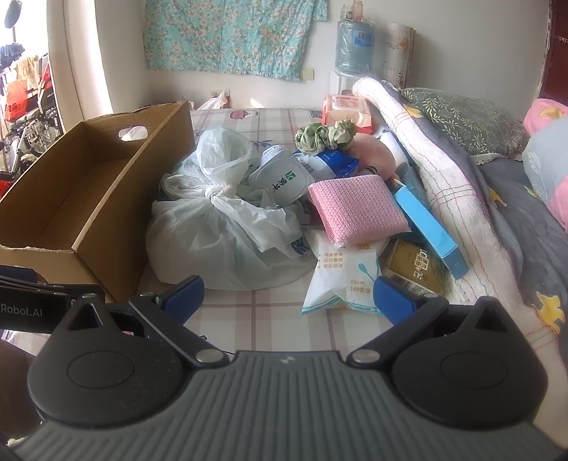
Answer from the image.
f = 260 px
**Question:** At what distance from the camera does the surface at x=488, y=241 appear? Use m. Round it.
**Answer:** About 0.27 m.

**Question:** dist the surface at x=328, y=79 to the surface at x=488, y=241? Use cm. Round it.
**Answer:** The distance is about 180 cm.

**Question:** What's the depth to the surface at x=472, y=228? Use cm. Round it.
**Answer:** Roughly 28 cm.

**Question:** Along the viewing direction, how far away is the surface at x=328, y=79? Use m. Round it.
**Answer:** The camera is 1.75 m from the surface at x=328, y=79.

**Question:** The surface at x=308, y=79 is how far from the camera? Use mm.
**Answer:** It's 1750 mm away.

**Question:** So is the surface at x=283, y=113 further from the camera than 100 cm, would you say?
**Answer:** No

